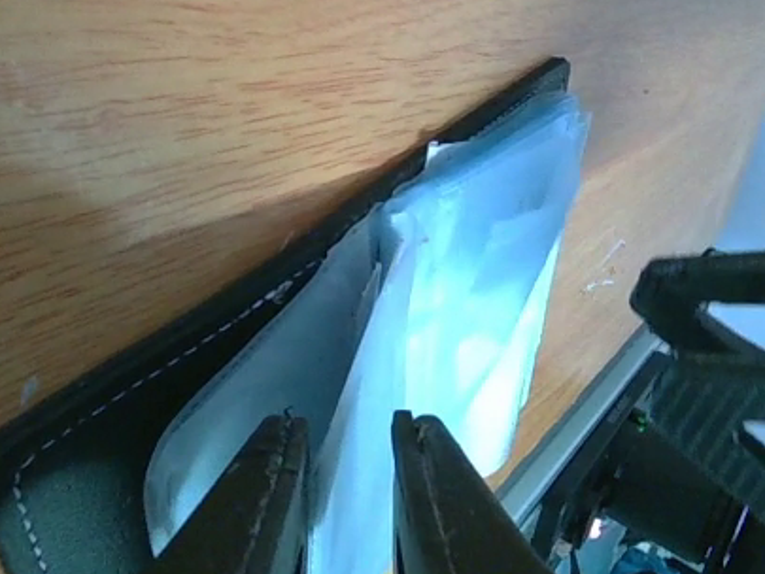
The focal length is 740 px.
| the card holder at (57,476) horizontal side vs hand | left |
